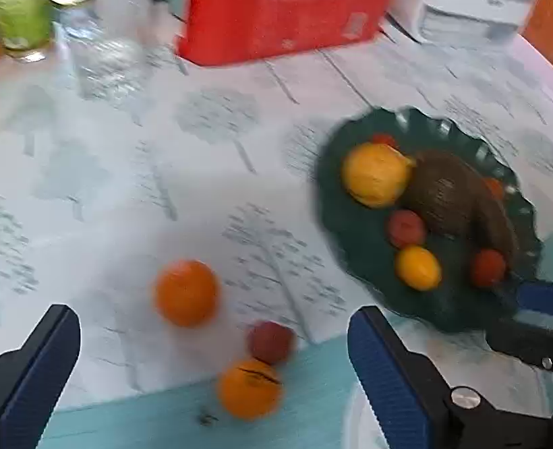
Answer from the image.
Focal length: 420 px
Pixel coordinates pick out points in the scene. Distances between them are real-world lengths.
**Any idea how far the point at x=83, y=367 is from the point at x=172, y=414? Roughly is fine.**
7 centimeters

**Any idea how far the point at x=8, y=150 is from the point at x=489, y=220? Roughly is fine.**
47 centimeters

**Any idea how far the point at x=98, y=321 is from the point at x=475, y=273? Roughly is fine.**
31 centimeters

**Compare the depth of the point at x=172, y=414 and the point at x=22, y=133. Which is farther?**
the point at x=22, y=133

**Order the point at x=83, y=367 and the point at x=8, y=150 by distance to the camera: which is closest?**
the point at x=83, y=367

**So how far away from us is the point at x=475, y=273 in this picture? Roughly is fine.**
33 centimeters

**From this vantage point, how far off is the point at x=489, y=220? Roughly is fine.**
35 centimeters

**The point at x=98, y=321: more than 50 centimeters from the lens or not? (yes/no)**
no

